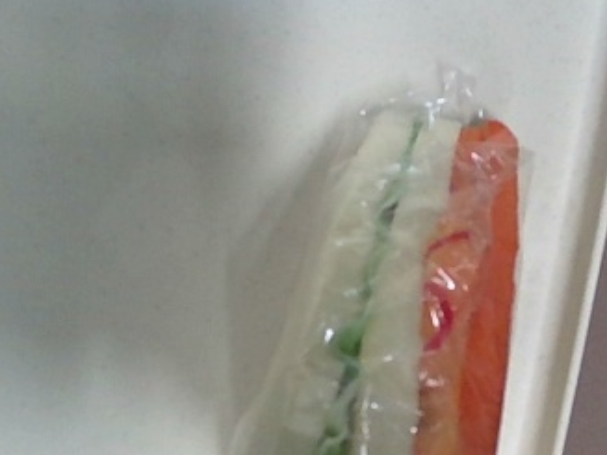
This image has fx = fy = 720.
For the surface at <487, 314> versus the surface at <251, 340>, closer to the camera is the surface at <487, 314>.
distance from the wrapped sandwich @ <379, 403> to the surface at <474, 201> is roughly five centimetres
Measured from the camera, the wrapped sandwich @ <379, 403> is twelve centimetres away.
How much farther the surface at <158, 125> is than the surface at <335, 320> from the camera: seven centimetres.
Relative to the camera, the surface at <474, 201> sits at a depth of fifteen centimetres.
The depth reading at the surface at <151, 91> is twenty centimetres.
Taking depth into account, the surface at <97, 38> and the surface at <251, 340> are nine centimetres apart.
